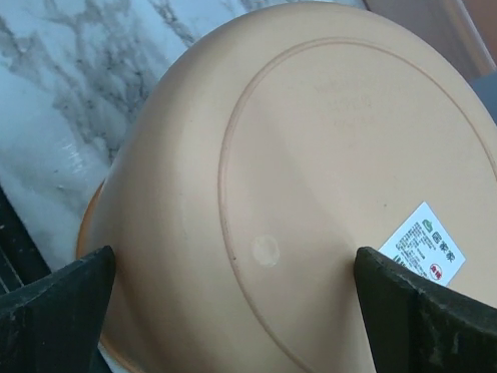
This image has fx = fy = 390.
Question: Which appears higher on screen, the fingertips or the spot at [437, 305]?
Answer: the fingertips

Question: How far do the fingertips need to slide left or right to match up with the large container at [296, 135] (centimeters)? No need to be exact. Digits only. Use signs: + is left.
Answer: -2

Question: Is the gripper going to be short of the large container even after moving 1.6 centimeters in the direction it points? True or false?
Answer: true

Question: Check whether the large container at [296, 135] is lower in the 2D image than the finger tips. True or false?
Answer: false

